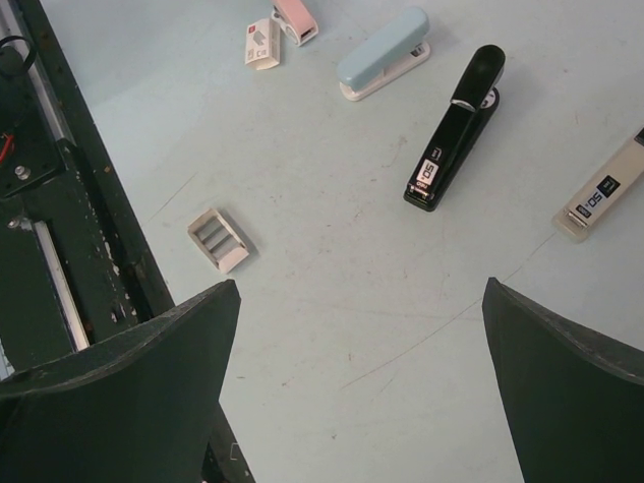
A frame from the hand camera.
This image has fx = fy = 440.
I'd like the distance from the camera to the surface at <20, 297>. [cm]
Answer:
44.0 cm
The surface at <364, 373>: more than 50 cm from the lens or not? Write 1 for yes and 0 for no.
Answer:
0
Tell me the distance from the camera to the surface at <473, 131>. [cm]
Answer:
40.8 cm
